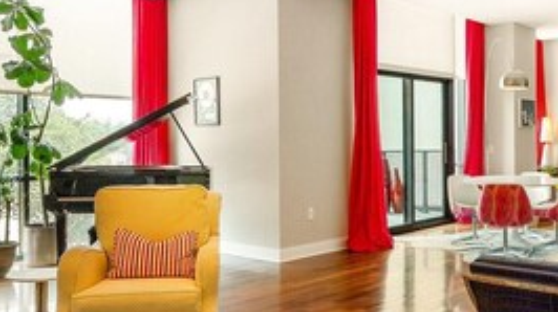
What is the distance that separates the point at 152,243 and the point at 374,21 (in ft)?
15.0

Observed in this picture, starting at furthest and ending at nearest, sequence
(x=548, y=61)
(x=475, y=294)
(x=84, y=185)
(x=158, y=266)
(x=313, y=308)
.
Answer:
(x=548, y=61)
(x=84, y=185)
(x=313, y=308)
(x=158, y=266)
(x=475, y=294)

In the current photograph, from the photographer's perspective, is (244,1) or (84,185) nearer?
(84,185)

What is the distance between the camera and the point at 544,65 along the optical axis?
10.8m

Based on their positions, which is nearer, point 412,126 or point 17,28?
point 17,28

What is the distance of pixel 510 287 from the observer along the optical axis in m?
2.56

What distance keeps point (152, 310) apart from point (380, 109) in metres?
5.43

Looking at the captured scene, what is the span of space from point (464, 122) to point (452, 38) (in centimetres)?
128

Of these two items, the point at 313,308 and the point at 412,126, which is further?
the point at 412,126

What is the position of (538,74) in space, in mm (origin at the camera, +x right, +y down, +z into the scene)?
(4510, -1414, 10560)

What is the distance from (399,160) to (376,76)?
162 centimetres

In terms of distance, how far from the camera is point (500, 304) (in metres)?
2.67

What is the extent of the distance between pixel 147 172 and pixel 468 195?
4353mm

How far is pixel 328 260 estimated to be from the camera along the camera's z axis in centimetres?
656

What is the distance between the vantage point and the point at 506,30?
9.31 m

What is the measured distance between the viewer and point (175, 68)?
25.5 feet

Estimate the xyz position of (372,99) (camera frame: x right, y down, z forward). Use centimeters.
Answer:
(111, -66, 733)

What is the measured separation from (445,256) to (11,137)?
173 inches

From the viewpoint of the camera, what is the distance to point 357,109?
23.9 feet

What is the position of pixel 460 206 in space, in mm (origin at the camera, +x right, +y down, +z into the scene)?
(2213, 607, 7559)

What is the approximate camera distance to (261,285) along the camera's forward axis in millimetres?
5558

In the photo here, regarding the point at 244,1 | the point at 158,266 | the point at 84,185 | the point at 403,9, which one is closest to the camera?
the point at 158,266

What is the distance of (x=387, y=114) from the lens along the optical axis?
27.8ft
